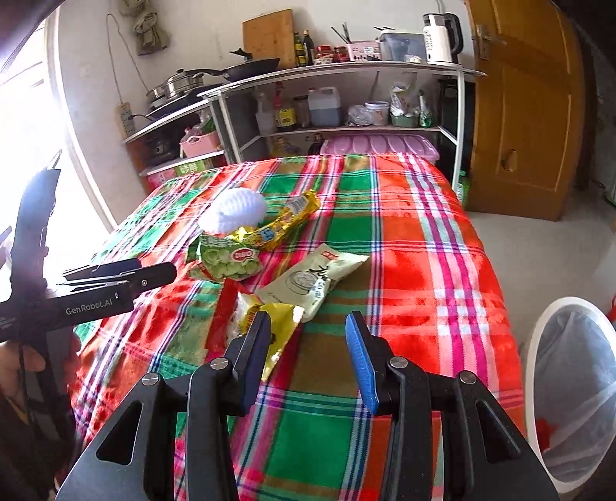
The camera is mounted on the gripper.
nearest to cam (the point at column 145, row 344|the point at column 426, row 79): The point at column 145, row 344.
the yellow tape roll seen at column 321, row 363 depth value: Not in frame.
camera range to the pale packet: 18.4 centimeters.
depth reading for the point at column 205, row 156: 99.8 centimeters.
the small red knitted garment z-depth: No small red knitted garment visible.
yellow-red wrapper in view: Yep.
